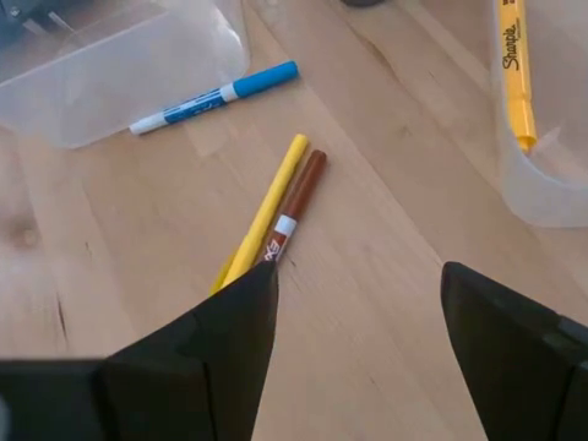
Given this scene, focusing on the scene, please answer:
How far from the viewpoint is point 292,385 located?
224 mm

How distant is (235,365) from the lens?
6.9 cm

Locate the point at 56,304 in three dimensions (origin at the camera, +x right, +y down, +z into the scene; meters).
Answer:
(-0.169, 0.060, 0.296)

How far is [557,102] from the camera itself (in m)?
0.216

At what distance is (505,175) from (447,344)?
9.7 cm

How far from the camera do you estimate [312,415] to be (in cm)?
21.6

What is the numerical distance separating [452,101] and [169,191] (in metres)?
0.202

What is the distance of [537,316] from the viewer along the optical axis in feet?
0.228

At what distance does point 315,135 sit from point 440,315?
0.138 metres

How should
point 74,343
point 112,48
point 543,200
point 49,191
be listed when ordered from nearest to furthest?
point 543,200
point 112,48
point 74,343
point 49,191

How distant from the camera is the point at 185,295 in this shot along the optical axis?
10.36 inches

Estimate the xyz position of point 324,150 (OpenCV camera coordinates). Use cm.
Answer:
(2.0, -4.6, 25.9)

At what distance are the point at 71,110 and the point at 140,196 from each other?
74 mm

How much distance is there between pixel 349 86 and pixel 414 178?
81mm

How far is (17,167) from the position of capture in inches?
13.85

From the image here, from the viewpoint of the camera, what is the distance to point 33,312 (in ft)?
0.989

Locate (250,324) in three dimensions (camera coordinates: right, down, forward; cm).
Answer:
(-0.8, 2.0, 7.6)

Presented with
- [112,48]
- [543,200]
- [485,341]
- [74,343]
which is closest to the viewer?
[485,341]

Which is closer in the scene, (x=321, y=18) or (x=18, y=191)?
(x=321, y=18)

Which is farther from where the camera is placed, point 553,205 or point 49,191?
point 49,191

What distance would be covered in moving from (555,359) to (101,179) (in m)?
0.324

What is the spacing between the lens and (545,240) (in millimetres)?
200

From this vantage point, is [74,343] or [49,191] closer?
[74,343]
